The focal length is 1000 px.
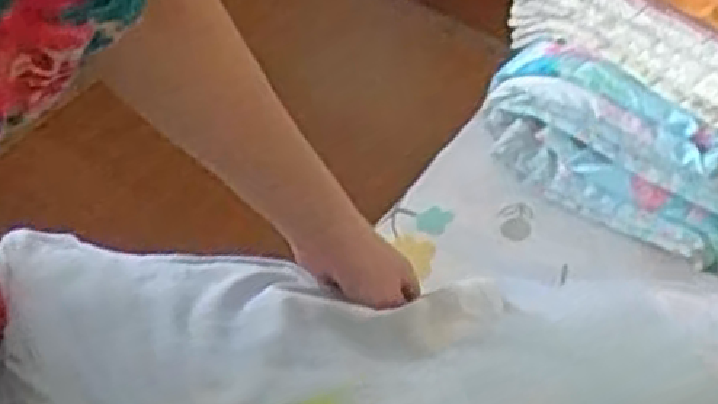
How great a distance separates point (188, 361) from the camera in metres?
0.632

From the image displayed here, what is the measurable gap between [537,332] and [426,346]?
0.260 feet

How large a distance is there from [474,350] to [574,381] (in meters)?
0.071

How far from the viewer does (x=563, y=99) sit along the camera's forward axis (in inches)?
42.21

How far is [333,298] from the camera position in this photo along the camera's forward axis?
27.68 inches

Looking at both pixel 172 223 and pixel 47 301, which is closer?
pixel 47 301

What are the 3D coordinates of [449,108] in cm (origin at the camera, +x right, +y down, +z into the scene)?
(19.9, -20.6, 225.3)

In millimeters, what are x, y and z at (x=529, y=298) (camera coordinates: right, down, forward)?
(125, 72, 747)

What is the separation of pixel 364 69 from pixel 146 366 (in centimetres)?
178.2

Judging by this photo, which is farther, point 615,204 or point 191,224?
point 191,224

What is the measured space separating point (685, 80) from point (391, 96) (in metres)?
1.332

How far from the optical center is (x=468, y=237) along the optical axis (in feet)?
3.592

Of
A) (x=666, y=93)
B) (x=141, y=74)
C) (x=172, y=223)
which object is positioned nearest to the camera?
(x=141, y=74)

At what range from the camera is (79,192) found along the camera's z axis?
176.1 cm

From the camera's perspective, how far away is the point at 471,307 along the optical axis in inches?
29.01

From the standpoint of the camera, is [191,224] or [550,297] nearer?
[550,297]

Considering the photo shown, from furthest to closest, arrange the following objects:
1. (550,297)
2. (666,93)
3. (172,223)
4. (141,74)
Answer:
(172,223)
(666,93)
(550,297)
(141,74)

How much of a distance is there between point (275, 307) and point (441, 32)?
166.0 cm

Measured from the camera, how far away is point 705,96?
1.001 metres

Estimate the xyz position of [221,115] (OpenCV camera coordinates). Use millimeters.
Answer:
(-86, -53, 622)

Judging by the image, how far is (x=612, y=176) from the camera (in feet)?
3.478

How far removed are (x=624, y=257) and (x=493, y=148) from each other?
0.187m

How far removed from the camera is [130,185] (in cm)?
179.7
